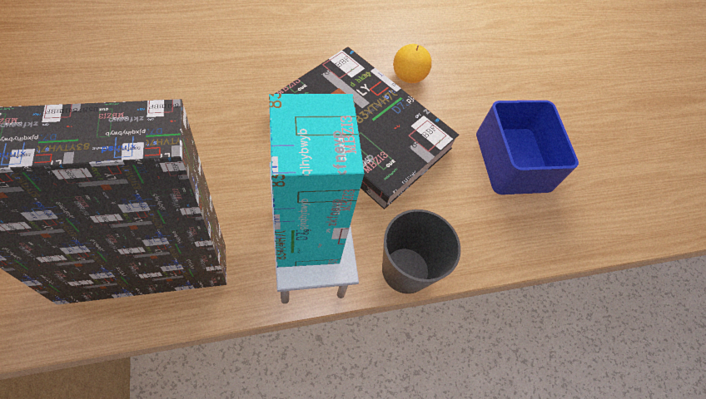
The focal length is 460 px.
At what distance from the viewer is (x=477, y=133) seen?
729mm

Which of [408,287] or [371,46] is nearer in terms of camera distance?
[408,287]

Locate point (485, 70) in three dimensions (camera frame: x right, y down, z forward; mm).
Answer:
(233, -227, 808)

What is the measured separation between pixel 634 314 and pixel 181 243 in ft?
4.918

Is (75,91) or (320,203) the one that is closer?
(320,203)

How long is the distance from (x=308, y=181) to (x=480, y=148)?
17.64 inches

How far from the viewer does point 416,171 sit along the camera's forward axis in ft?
2.110

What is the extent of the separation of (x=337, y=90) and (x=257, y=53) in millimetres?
167

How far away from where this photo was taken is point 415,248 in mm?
613

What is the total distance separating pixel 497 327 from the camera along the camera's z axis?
1383mm

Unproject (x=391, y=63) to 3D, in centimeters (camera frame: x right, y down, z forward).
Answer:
(6.6, -23.3, 78.8)

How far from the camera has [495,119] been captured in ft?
2.187

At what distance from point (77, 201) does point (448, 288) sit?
0.433 metres

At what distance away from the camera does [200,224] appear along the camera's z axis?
1.372ft

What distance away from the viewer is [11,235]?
0.380 m

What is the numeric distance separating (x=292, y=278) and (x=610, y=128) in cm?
61.1

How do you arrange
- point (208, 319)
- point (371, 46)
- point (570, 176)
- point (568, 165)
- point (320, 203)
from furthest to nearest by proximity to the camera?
point (371, 46)
point (570, 176)
point (568, 165)
point (208, 319)
point (320, 203)

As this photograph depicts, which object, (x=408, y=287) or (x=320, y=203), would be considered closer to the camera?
(x=320, y=203)

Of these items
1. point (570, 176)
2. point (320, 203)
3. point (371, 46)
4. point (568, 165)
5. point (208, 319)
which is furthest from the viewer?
point (371, 46)

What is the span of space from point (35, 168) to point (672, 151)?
87.8cm

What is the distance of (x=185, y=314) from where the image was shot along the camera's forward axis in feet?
1.791

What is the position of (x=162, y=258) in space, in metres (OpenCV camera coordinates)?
(-0.194, 0.061, 0.470)

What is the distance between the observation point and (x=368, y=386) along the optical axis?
125.8 cm
